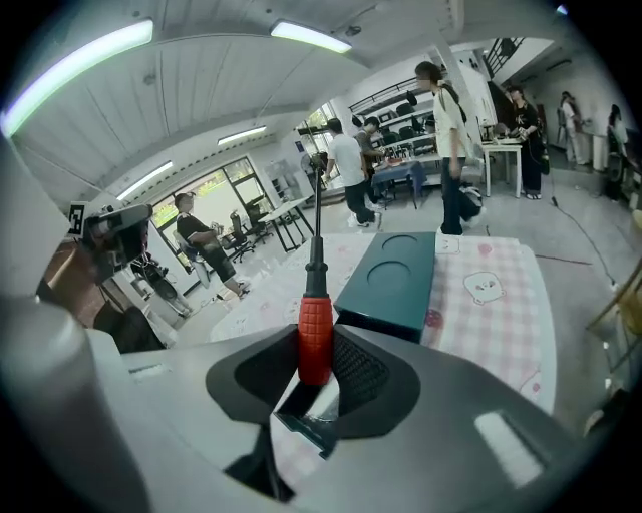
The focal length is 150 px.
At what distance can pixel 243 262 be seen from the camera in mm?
3534

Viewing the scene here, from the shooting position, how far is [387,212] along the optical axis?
2418 mm

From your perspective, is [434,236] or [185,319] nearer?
[434,236]

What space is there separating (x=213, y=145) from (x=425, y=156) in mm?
4703

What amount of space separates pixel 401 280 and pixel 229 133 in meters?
4.338

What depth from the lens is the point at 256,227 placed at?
399.2 cm

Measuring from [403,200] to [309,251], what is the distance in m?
2.648

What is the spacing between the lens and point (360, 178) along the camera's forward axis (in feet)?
6.126

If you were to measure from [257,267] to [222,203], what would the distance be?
2713 mm

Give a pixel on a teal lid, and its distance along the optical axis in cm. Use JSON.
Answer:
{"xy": [393, 280], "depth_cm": 24.9}

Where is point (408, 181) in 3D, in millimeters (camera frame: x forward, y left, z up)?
(1977, -1352, 1080)

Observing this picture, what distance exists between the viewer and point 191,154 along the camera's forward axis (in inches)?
99.49

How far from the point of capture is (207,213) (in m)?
3.823

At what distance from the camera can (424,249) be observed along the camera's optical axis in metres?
0.267

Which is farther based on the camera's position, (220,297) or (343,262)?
(220,297)

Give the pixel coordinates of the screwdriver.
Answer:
(314, 336)

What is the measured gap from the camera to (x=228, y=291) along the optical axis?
2.588 metres

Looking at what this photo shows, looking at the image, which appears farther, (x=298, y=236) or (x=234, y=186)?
(x=234, y=186)

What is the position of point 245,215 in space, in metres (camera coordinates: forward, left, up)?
(4.478, 2.346, 1.189)
